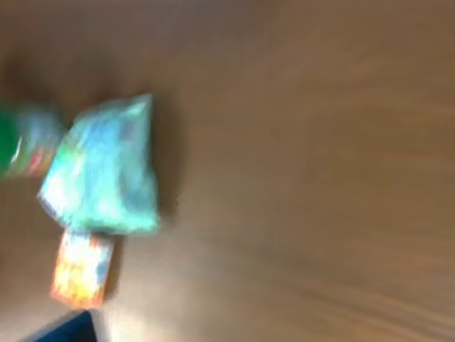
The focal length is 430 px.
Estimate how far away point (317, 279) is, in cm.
35.7
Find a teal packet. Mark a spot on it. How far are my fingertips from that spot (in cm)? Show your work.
Where the fingertips would meet: at (283, 334), depth ≈ 9.5 cm
Teal packet: at (97, 194), depth ≈ 39.1 cm
Ahead = object depth - fingertip depth = 39.1 - 9.5 = 29.6 cm
Right of the fingertips ≈ -17.2 cm
Down from the fingertips ≈ -2.0 cm
Distance = √(ahead² + right² + down²) = √(29.6² + (-17.2)² + (-2.0)²) = 34.3 cm
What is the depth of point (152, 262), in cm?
43.1
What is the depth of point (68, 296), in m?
0.451
